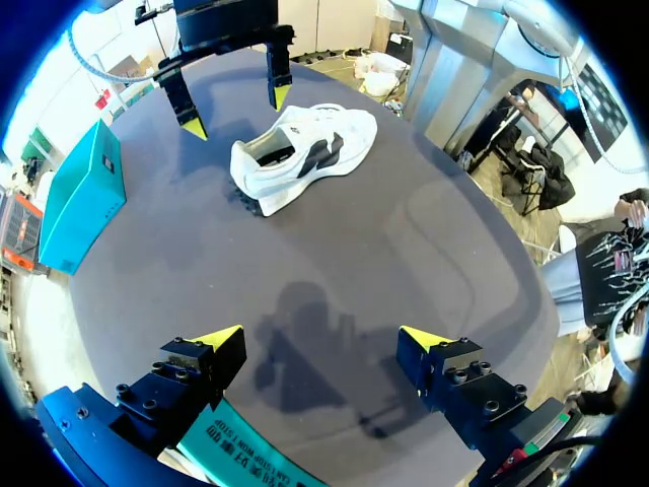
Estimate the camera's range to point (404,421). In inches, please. Roughly 9.4 in.
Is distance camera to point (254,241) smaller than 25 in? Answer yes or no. yes
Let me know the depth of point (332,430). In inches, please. Looks like 9.2 in.
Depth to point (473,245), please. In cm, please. Depth: 33.6 cm.
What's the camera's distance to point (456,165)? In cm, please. 39.4 cm.
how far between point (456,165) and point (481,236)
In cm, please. Just about 17.3 cm.
